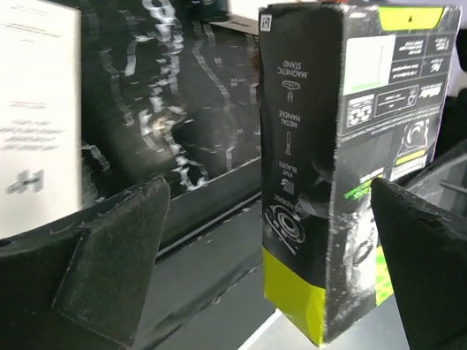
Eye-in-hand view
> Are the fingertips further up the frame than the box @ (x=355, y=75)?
no
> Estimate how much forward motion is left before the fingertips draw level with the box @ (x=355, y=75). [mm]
about 32mm
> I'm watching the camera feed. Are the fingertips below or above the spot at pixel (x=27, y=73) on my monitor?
below
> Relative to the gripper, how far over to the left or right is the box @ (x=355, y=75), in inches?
1.4in right
